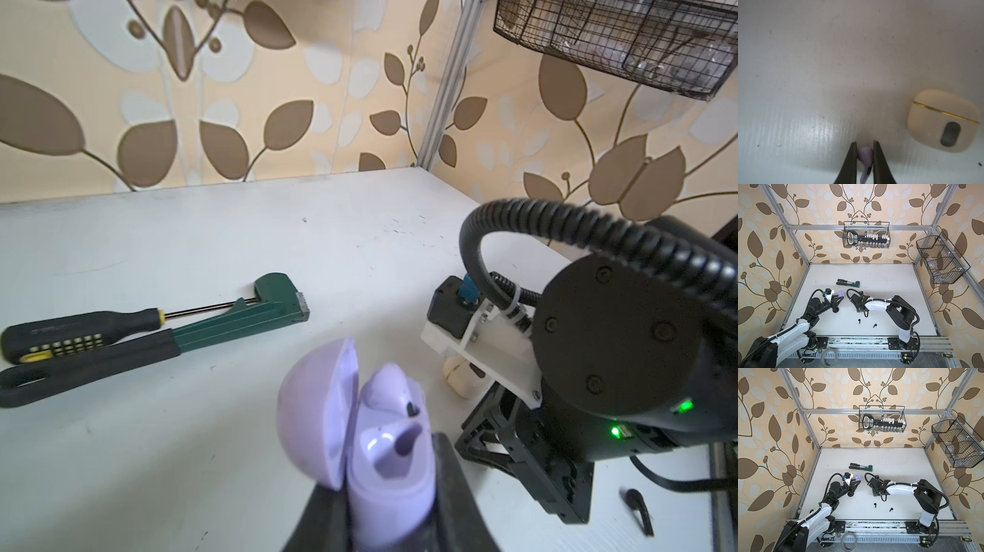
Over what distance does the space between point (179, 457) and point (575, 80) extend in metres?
0.821

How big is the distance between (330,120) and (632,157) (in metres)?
0.589

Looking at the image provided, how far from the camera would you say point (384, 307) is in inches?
15.03

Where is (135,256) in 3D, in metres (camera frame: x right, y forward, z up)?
(-0.252, 0.356, 0.020)

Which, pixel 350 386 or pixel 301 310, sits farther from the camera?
pixel 301 310

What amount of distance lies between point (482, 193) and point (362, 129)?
13.74 inches

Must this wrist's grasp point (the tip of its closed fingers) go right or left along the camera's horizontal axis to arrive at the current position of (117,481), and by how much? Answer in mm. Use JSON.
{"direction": "left", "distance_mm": 165}

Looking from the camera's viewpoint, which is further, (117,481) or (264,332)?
(264,332)

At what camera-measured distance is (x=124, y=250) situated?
0.358m

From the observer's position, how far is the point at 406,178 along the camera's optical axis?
74.2 centimetres

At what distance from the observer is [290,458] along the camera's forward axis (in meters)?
0.075

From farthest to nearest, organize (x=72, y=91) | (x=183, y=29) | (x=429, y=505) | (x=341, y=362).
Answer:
(x=183, y=29), (x=72, y=91), (x=341, y=362), (x=429, y=505)

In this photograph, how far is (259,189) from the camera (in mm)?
531

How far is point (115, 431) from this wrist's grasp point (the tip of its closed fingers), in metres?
0.231

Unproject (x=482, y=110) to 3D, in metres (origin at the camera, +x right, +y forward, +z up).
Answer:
(0.284, 0.744, 0.383)

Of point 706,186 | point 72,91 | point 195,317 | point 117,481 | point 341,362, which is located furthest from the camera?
point 706,186

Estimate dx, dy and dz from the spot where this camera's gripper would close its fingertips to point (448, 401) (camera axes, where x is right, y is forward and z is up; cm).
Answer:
(7.2, 20.6, -6.6)

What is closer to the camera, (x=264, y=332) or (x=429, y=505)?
(x=429, y=505)

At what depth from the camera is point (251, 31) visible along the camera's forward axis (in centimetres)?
45.5

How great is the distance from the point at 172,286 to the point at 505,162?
72.2 cm

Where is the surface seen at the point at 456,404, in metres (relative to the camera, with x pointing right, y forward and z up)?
(0.088, 0.301, -0.119)

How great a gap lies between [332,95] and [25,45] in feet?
1.282

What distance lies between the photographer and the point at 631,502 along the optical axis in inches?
10.15

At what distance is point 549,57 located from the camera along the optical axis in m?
0.614

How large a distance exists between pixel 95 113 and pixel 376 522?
0.530 m

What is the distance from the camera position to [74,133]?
15.84 inches

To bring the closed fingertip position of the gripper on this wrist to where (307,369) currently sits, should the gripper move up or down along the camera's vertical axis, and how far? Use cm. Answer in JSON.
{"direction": "up", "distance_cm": 2.7}
